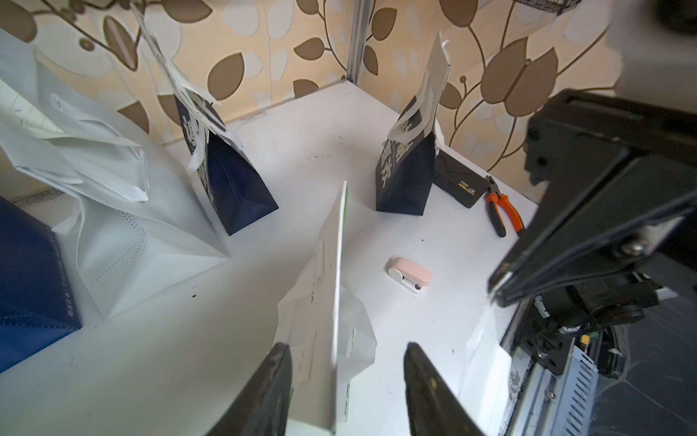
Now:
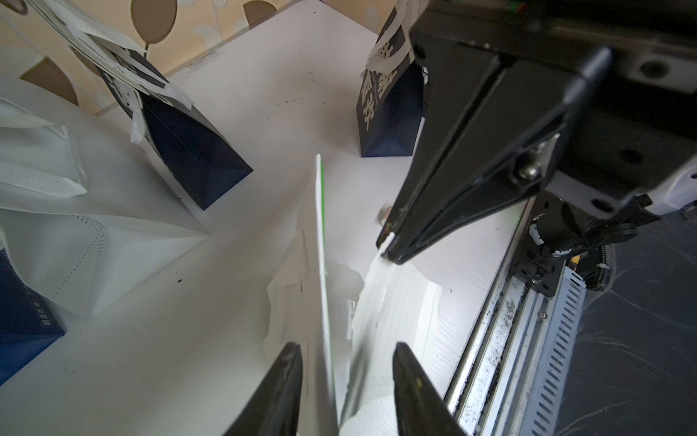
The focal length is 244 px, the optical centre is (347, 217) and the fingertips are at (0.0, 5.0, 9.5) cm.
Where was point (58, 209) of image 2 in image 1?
[126, 208]
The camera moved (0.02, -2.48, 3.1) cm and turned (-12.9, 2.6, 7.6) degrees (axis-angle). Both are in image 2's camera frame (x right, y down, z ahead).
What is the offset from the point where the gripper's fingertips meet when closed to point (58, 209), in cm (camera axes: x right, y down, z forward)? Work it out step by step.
Match in image 1: (126, 208)
Lens distortion: small
Corrected for the turn = (126, 208) rotated by (12.9, -2.6, -7.6) degrees = (97, 183)
Disparity in x = 97 − 58 = 39 px
Pixels from centre = 97 − 347 = -250 px
Depth = (focal length × move right − pixels from centre × move ahead) / disparity = (244 × 0.02 − (-250) × 3.1) / 39 = (4.88 − (-775)) / 39 = 779.88 / 39 = 20.0 cm
Right of the camera = (x − centre x) × depth / focal length = (58 − 347) × 20.0 / 244 = -23.7 cm
Down from the camera = (y − centre y) × depth / focal length = (209 − 217) × 20.0 / 244 = -0.7 cm
From the fingertips = (right, down, depth) − fingertips = (-23.7, -0.7, 20.0) − (0.0, 5.0, 9.5) = (-23.7, -5.7, 10.5) cm
Between the fingers? no
